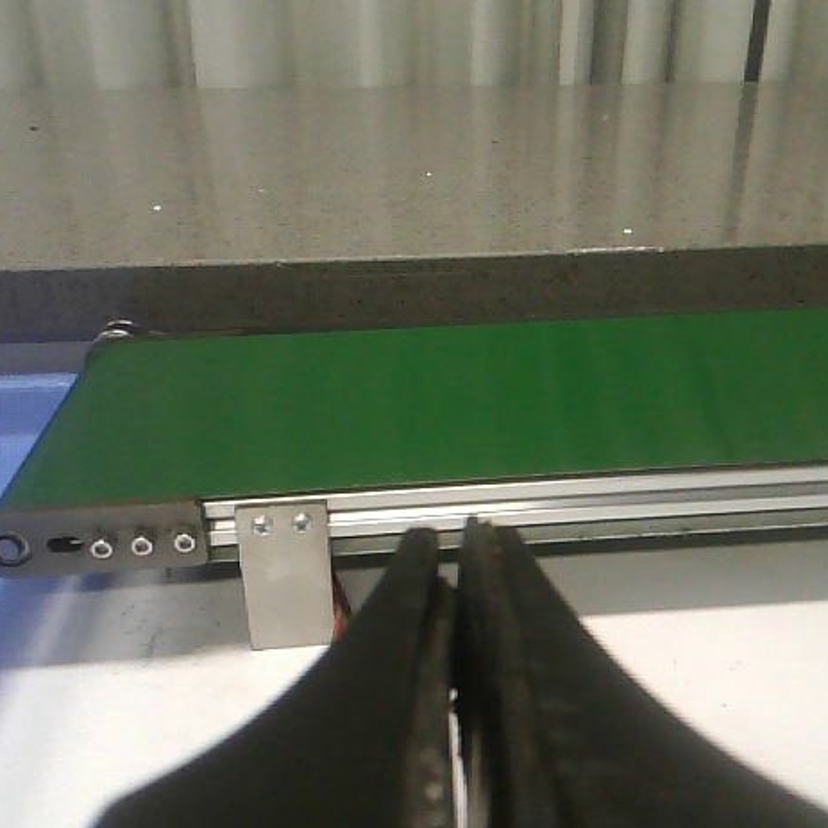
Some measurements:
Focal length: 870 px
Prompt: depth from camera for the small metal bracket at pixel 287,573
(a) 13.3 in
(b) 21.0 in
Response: (a) 13.3 in

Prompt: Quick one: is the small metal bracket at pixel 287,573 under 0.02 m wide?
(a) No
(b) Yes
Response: (a) No

